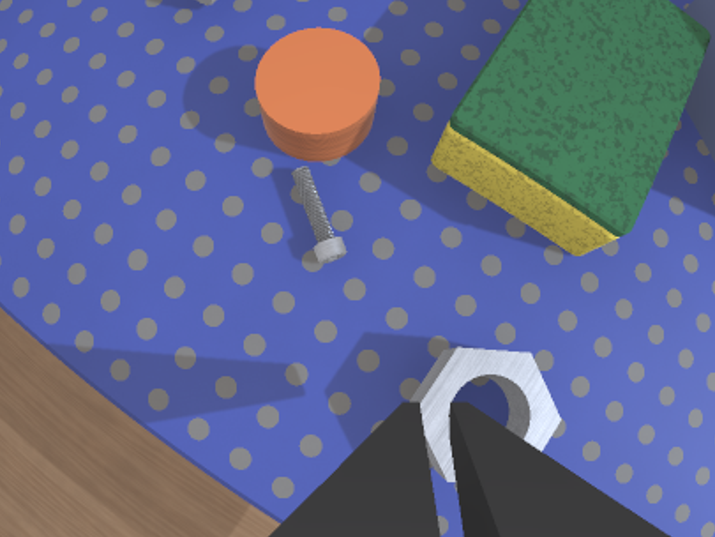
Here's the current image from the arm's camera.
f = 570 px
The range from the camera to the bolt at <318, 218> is 17.6 cm.
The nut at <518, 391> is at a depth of 16.1 cm.
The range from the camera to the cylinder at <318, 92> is 16.7 cm.
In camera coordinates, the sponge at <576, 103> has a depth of 15.6 cm.
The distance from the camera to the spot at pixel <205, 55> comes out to 19.3 cm.
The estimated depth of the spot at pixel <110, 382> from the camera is 17.0 cm.
